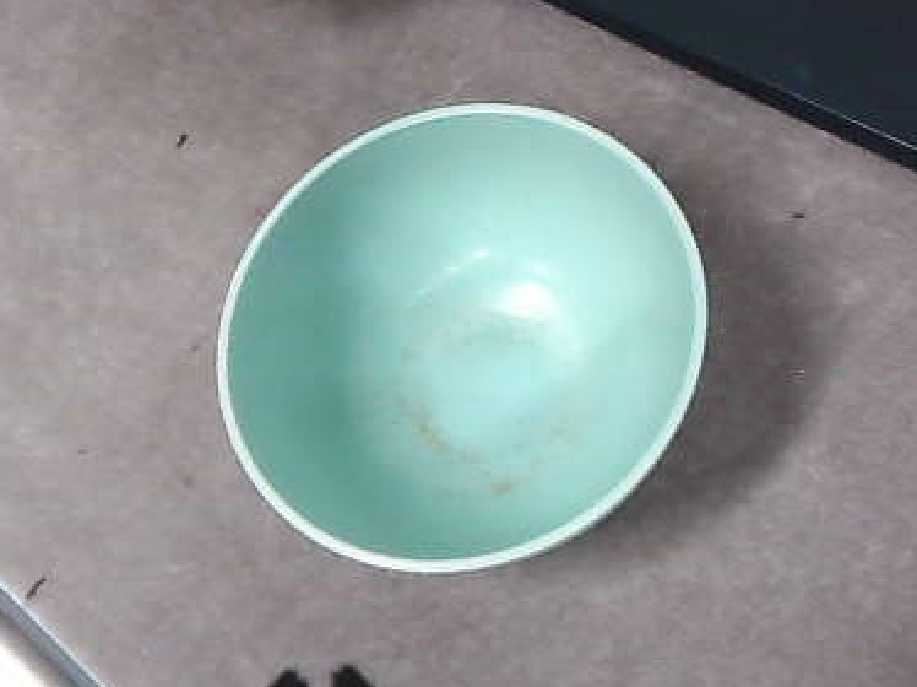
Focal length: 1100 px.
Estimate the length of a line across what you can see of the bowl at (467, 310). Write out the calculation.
True size ≈ 12.1 cm
Edges: (219, 337), (704, 337)
Size in pixels = 704 - 219 = 485 px
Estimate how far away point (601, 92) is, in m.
0.33
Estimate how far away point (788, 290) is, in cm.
29.6
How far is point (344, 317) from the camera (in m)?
0.32
